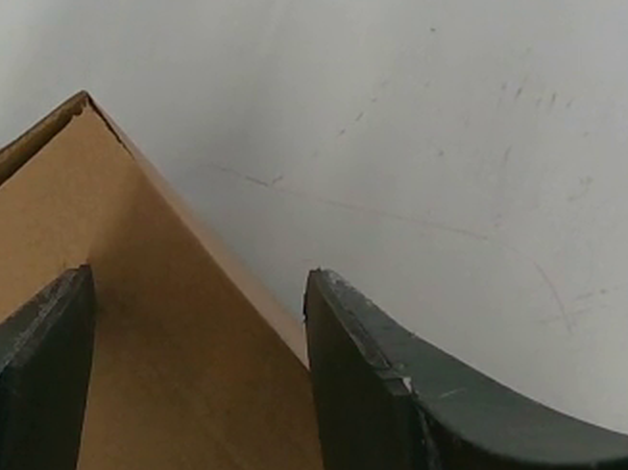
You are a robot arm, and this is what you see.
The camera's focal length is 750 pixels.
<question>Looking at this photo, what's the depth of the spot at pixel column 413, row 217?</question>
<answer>13.2 inches</answer>
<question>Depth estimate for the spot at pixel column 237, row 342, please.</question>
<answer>5.7 inches</answer>
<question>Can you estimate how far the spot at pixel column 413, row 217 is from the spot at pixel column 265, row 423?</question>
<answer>8.0 inches</answer>
